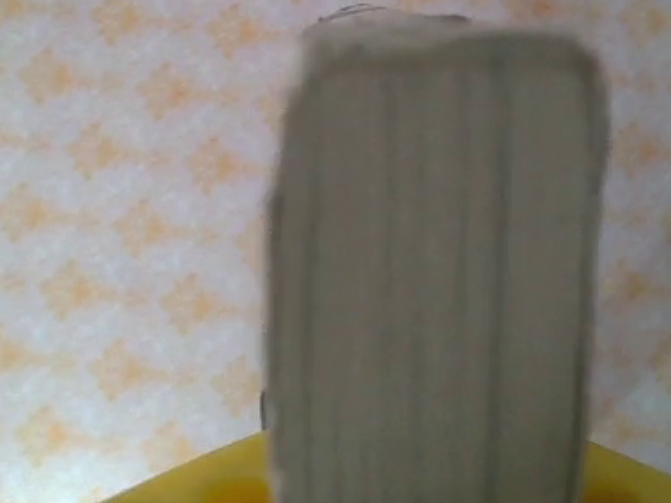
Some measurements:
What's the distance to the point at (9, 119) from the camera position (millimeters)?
around 743mm
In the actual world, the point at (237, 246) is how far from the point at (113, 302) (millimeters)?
around 134mm
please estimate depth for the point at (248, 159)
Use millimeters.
around 718mm
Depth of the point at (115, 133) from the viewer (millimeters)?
around 731mm
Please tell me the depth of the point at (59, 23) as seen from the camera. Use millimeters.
around 739mm
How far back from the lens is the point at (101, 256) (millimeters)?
around 731mm
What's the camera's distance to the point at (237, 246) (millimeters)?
around 718mm
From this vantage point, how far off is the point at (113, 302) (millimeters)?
around 729mm
